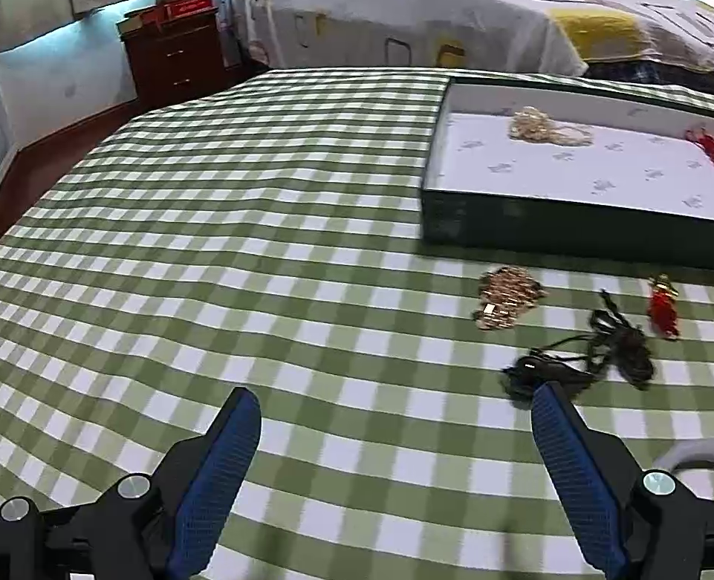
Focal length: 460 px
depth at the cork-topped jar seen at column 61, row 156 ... No cork-topped jar in view.
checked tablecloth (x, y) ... column 280, row 263
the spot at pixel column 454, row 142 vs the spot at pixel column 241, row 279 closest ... The spot at pixel column 241, row 279.
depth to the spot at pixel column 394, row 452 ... 17 cm.
